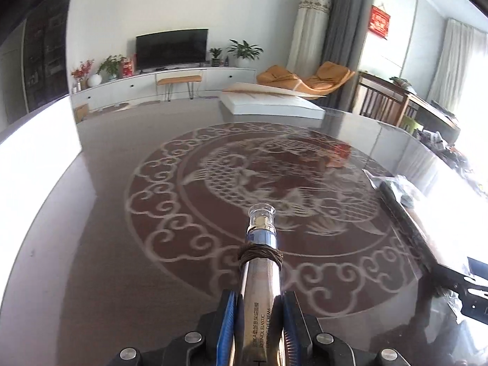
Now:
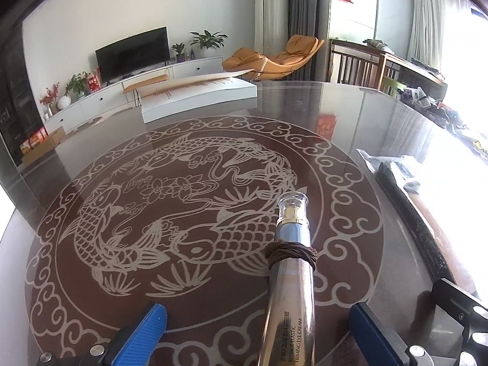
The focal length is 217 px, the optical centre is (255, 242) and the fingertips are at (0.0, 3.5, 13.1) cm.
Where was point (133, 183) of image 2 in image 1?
[257, 157]
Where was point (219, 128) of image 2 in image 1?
[309, 138]
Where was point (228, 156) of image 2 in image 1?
[327, 160]
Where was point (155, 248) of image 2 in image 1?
[302, 204]
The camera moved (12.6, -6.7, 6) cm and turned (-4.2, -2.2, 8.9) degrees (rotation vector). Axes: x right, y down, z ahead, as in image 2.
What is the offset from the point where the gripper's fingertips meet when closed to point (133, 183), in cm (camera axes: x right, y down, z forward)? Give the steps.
In image 1: (257, 157)
Lens distortion: too large to triangulate
Estimated depth ≈ 20.1 cm
Right of the camera ≈ -13.2 cm
Down from the camera ≈ -6.4 cm
Offset = (right, down, depth) − fingertips = (-13.2, -6.4, 20.1) − (0.0, 3.5, 13.1) = (-13.2, -9.9, 7.0) cm
Would closing now pinch that exact spot? no
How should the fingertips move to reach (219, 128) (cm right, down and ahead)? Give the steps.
In image 1: (309, 138)
Lens distortion: too large to triangulate
Estimated depth ≈ 26.7 cm
Right of the camera ≈ -4.9 cm
Down from the camera ≈ -15.8 cm
Offset = (right, down, depth) − fingertips = (-4.9, -15.8, 26.7) − (0.0, 3.5, 13.1) = (-4.9, -19.3, 13.6) cm
Would closing now pinch that exact spot? no
